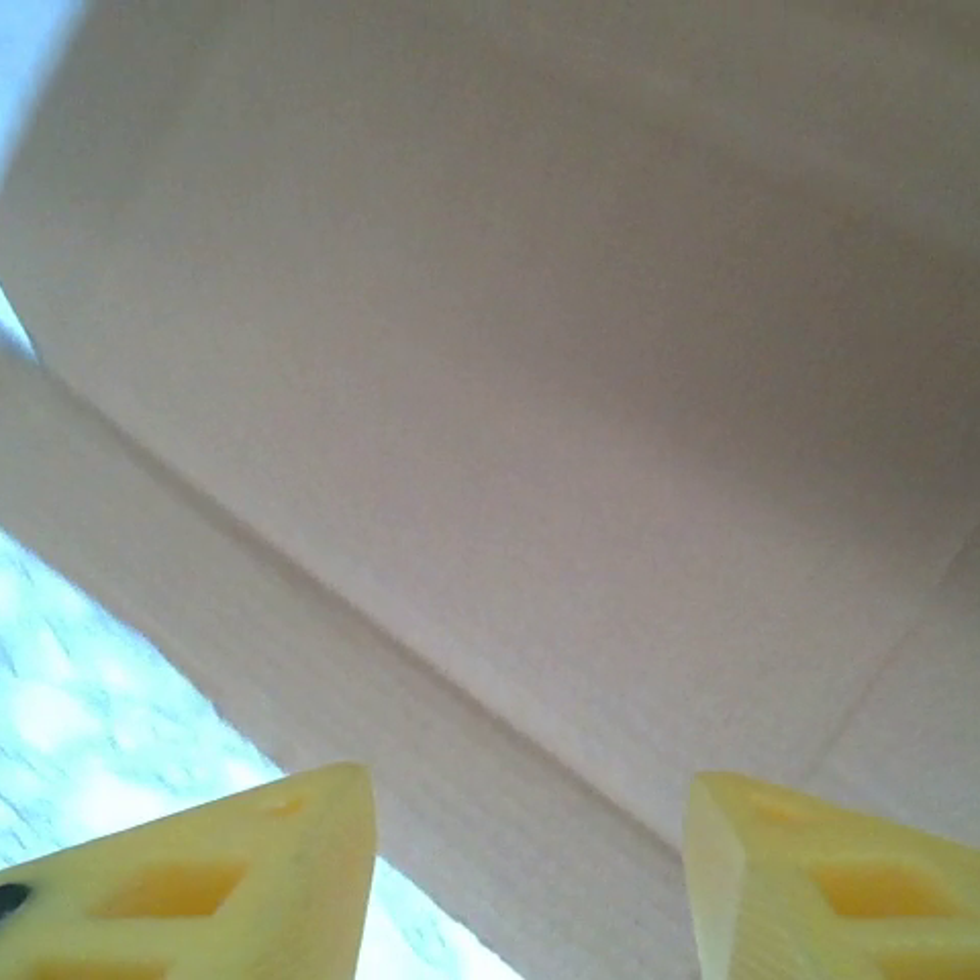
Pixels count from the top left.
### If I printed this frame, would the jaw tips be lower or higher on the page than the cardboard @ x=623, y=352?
In the frame, the jaw tips appear lower than the cardboard @ x=623, y=352.

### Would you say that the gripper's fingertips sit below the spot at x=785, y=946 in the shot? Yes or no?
No.

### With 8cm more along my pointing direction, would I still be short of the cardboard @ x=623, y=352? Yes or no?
Yes.

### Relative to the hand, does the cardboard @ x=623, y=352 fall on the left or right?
Right, judging by the image.

